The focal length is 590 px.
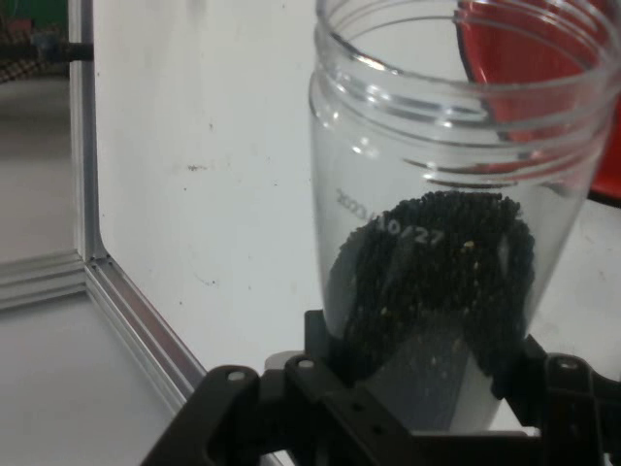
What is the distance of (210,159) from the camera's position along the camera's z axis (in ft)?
1.806

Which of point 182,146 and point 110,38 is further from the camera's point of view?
point 110,38

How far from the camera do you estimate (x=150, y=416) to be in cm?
83.4

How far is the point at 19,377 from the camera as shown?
0.869 metres

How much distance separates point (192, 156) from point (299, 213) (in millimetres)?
178

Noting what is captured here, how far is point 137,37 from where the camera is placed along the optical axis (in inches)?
24.98

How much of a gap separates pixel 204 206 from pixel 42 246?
2.672ft

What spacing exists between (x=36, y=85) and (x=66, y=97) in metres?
0.160

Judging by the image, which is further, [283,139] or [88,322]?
[88,322]

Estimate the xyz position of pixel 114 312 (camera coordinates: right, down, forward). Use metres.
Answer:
(-0.323, 0.131, 0.976)

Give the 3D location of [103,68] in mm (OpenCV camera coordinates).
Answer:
(-257, -204, 733)

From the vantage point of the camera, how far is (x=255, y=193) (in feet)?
1.628

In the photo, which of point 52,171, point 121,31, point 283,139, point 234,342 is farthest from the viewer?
point 52,171

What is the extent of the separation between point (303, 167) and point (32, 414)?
61.0 cm

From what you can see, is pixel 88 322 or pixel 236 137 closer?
pixel 236 137

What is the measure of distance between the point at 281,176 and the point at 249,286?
0.122m

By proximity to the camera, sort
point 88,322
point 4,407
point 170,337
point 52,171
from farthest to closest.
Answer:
1. point 52,171
2. point 88,322
3. point 170,337
4. point 4,407

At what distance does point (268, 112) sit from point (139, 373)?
59.2 centimetres

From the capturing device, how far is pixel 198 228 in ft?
1.956

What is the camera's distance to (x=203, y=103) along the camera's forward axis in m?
0.542

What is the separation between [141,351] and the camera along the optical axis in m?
0.899

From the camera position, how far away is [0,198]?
4.649 ft

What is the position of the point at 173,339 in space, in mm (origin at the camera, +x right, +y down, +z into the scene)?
(-213, 165, 914)
